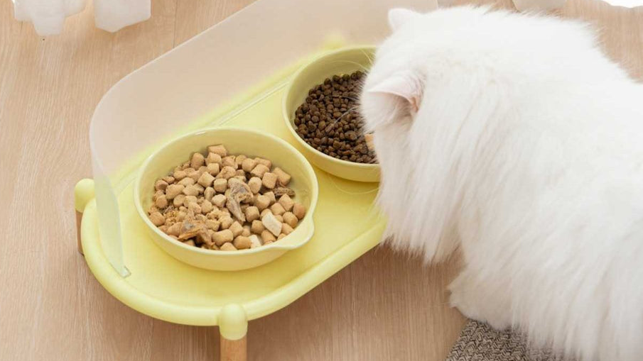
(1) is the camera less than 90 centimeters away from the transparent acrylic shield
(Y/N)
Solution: N.
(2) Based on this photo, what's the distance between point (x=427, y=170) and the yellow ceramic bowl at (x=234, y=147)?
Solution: About 22.9 centimeters.
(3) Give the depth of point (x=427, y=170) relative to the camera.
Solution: About 98.1 centimeters.
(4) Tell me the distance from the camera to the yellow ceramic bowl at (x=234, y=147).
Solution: About 116.6 centimeters.
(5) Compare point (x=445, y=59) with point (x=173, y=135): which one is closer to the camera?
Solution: Point (x=445, y=59).
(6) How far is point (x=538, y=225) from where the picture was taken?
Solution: About 95.8 centimeters.
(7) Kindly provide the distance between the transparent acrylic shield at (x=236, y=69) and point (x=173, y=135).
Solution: About 7.6 centimeters.
